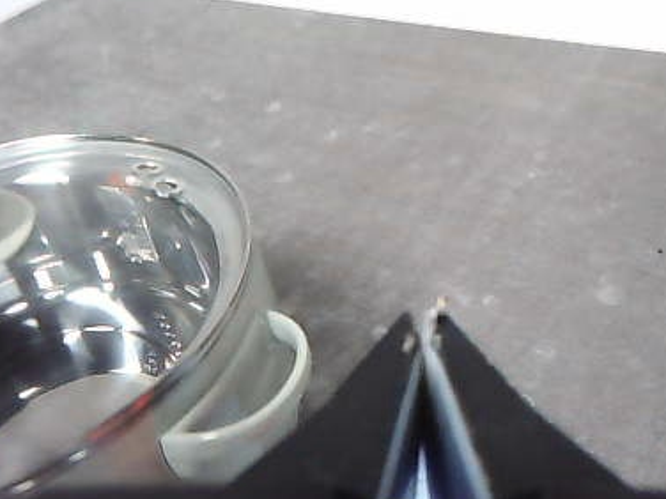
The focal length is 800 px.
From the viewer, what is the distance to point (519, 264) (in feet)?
1.741

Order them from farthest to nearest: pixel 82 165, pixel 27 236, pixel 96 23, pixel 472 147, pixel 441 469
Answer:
pixel 96 23 > pixel 472 147 > pixel 82 165 > pixel 27 236 > pixel 441 469

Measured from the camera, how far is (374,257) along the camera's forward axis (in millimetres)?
560

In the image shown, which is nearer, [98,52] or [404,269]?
[404,269]

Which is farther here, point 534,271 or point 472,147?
point 472,147

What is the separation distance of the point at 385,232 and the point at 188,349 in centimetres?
27.8

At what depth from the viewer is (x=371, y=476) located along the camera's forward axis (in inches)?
3.26

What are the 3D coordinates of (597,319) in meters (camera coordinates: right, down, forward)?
(0.163, 0.044, 0.484)

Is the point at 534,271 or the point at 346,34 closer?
the point at 534,271

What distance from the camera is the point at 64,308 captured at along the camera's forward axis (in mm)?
473

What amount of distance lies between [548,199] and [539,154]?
59 mm

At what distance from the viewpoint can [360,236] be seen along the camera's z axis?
1.899ft

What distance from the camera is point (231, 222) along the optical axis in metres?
0.389

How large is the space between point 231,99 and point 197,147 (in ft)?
0.263

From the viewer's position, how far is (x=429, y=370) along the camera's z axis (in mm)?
111

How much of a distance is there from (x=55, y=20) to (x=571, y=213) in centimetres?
68.9

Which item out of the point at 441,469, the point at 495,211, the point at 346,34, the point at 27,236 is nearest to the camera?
the point at 441,469

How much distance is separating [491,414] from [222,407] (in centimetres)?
24.9

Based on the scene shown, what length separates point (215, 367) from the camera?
329 mm

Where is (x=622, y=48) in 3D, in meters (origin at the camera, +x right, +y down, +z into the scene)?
(0.278, -0.193, 0.734)

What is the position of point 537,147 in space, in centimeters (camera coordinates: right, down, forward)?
(16.5, -8.2, 62.9)

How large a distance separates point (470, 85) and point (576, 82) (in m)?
0.097

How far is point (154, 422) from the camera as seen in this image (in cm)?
31.1
